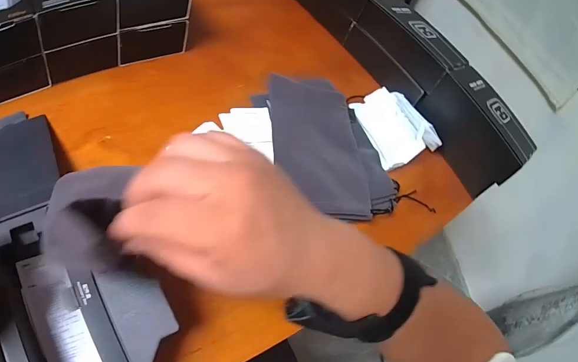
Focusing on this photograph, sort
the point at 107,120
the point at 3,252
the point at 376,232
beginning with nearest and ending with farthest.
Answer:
the point at 3,252 → the point at 107,120 → the point at 376,232

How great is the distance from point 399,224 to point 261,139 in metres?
0.216

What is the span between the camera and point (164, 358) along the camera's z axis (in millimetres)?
292

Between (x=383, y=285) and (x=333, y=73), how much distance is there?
42.4cm

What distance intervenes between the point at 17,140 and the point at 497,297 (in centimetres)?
143.0

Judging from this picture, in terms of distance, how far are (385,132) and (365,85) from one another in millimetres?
112

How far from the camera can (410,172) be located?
1.708 feet

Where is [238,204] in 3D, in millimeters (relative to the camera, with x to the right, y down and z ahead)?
(-24, 12, 175)

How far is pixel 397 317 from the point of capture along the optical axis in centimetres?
25.0

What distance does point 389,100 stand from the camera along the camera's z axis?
21.97 inches

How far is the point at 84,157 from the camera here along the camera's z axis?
0.367m

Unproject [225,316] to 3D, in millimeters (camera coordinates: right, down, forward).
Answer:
(-61, 135, 340)

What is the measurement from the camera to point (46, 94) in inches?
15.54

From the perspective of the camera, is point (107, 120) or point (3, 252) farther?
point (107, 120)

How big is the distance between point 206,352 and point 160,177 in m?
0.202

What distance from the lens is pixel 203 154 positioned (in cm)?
19.4

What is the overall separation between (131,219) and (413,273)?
7.74 inches

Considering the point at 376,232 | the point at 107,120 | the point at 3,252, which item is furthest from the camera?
the point at 376,232

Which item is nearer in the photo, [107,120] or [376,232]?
[107,120]

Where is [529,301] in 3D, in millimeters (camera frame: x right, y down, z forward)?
(691, 309, 808)

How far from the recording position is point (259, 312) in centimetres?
35.2

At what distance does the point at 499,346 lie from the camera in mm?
273
